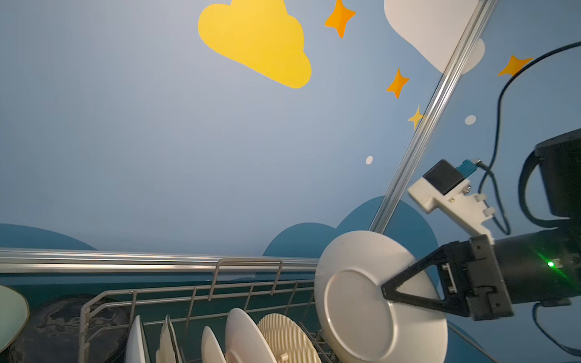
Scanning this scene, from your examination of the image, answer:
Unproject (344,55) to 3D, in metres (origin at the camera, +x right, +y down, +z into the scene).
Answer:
(0.116, -0.254, 0.668)

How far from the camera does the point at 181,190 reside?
22.06 inches

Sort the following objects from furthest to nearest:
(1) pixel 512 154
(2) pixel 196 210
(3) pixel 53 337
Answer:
(1) pixel 512 154
(2) pixel 196 210
(3) pixel 53 337

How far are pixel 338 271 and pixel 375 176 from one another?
589mm

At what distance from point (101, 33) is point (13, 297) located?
41.8 centimetres

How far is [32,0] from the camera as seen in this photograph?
0.37 meters

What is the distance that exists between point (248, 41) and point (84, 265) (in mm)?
493

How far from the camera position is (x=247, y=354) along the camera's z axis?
0.921 ft

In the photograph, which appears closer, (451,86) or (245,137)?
(245,137)

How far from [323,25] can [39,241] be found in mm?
675

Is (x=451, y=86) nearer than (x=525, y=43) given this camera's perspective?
No

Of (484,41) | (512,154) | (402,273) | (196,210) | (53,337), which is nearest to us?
(402,273)

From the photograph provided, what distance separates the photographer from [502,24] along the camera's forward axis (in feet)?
2.69

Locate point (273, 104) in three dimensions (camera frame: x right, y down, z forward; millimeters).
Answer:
(-41, -147, 612)

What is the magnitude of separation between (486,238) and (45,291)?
2.176ft

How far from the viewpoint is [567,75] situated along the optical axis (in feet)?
2.30

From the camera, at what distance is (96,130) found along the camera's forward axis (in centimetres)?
45.0

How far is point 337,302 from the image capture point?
1.119 ft

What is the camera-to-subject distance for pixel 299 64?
24.24 inches

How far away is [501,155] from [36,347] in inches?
40.98

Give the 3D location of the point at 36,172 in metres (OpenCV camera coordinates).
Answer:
(-0.422, -0.014, 0.420)

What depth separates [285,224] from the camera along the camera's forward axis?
29.63 inches

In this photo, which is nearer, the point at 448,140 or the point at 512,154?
the point at 512,154
